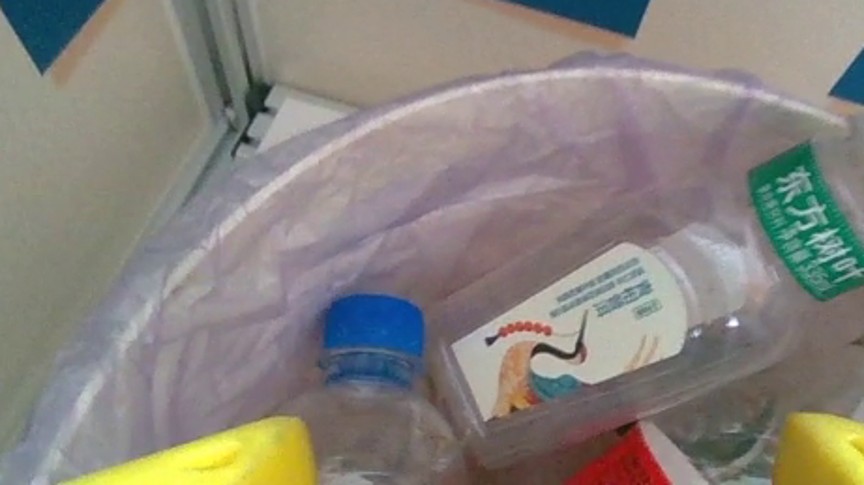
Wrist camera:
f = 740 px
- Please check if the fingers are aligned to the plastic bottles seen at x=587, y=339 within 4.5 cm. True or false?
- False.
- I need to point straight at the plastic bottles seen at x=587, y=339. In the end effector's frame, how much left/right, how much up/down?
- Right 13 mm, down 55 mm.
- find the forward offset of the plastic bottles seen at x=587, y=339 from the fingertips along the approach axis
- 94 mm.
